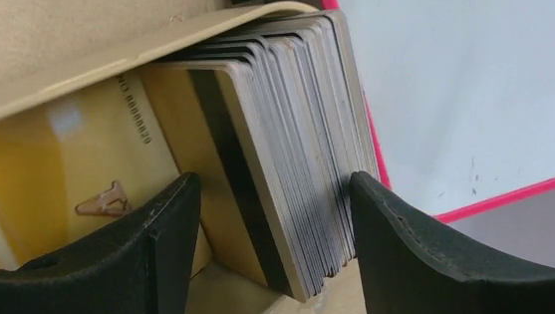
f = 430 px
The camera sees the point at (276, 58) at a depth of 119 mm.
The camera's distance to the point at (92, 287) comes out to 64 mm.
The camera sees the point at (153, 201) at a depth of 112 mm.
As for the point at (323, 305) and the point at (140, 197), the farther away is the point at (323, 305).
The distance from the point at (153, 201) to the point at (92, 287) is 49 mm.
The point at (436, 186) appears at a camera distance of 196 mm.
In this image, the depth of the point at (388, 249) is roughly 99 mm.
